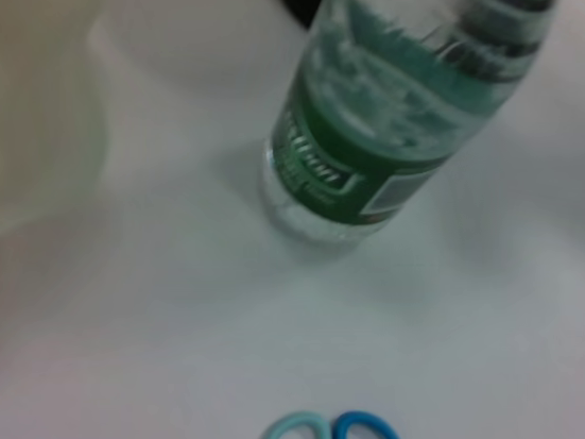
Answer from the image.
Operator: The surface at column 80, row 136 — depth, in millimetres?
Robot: roughly 261 millimetres
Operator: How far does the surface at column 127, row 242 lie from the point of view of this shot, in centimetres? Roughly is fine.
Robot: roughly 25 centimetres
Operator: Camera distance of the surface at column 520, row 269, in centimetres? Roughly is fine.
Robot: roughly 29 centimetres
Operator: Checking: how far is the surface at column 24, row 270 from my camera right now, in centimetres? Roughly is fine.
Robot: roughly 24 centimetres
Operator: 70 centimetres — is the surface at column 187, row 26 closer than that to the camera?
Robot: yes
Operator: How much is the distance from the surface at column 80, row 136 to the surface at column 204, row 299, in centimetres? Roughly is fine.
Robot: roughly 8 centimetres
